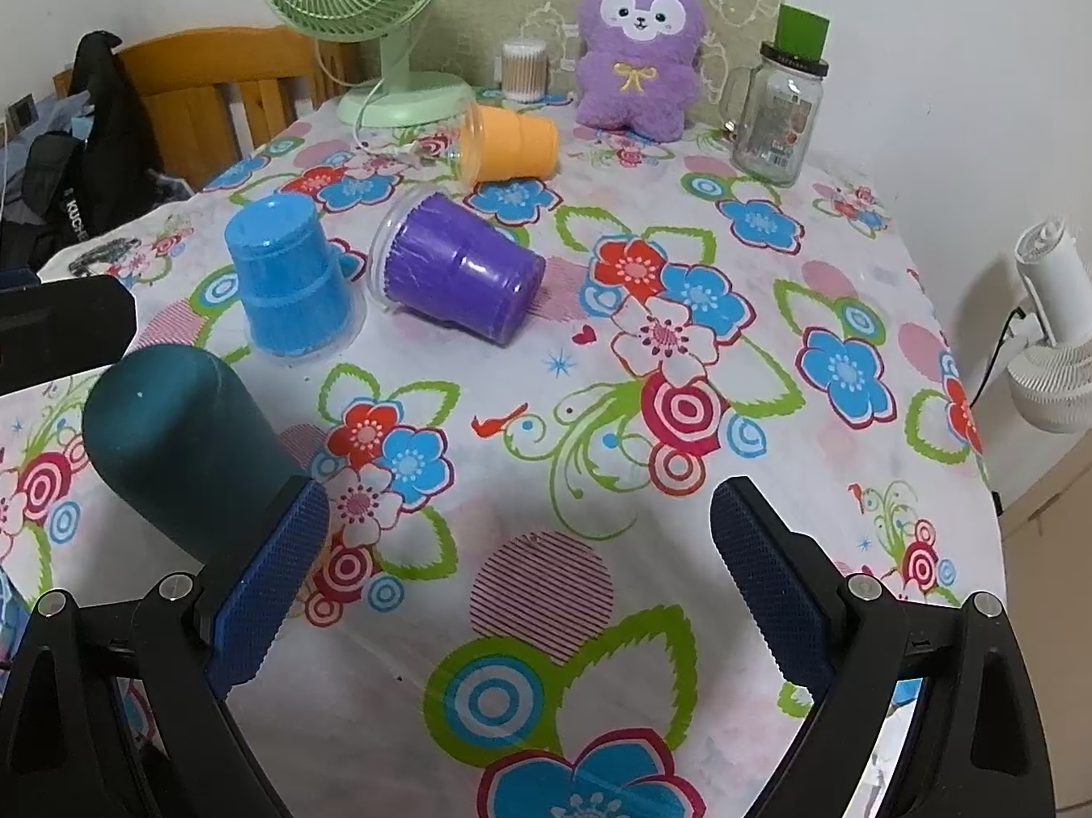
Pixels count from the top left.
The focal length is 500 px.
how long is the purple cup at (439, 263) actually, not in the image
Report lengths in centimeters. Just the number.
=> 9.1
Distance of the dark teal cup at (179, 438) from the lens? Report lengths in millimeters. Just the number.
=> 114
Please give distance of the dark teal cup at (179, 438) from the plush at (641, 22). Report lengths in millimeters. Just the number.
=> 536
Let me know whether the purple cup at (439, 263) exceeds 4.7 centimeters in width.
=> yes
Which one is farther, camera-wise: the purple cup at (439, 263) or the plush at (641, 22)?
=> plush
